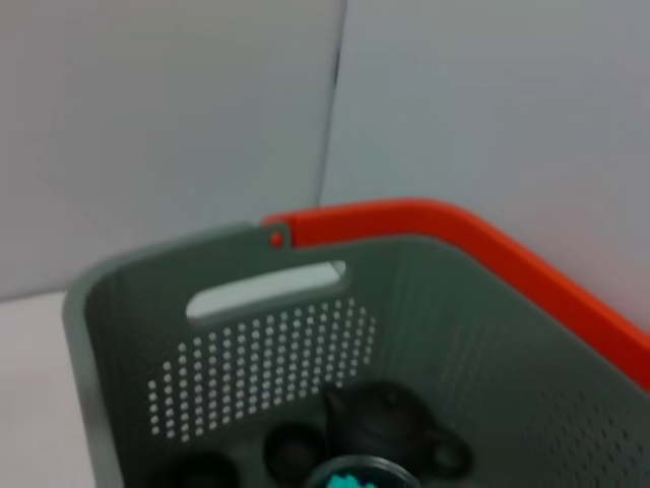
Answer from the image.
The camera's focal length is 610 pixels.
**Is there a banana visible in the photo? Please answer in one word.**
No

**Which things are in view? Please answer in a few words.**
Basket, dark teapot, dark cups, clear-rimmed container with turquoise contents

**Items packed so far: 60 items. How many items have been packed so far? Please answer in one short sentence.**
So far, 60 items have been packed.

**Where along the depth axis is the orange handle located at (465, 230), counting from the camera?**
40.2 cm

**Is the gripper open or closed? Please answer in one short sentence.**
The gripper's fingers are not visible in the photo, so its state cannot be determined.

